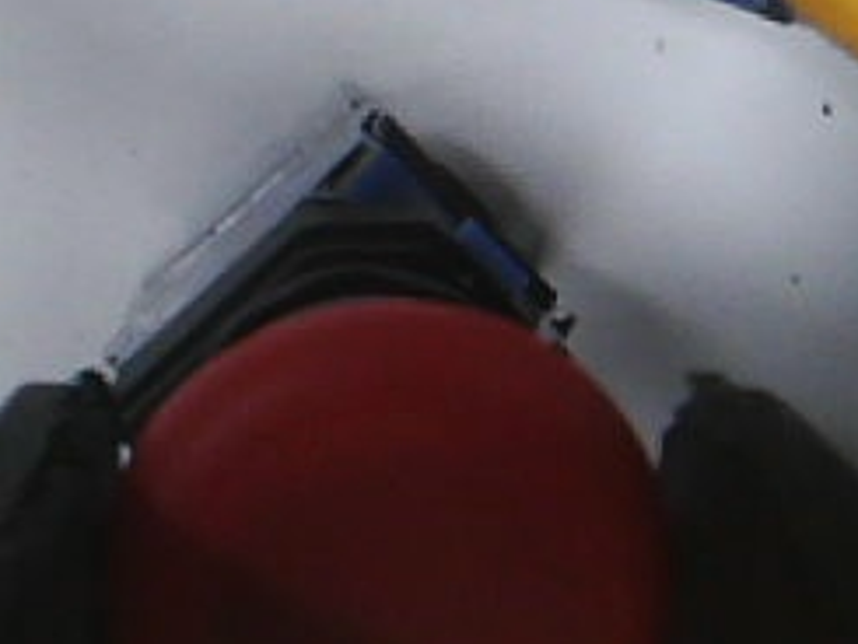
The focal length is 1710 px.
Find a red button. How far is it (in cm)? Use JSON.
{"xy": [393, 565], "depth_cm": 11.3}
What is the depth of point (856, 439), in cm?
19.4
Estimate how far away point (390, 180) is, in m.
0.159
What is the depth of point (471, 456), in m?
0.114
